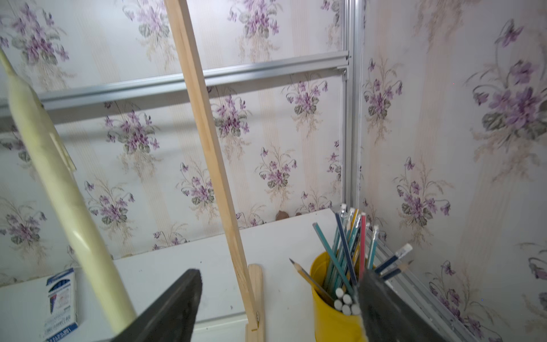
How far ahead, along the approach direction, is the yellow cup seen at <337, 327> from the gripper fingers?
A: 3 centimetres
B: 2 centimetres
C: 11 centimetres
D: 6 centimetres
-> D
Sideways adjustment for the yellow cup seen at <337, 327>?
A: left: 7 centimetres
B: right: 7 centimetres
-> B
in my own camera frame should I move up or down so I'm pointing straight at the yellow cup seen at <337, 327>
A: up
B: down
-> B
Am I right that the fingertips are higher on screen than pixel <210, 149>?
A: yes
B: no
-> B
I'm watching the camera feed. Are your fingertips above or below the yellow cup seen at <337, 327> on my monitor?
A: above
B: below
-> A
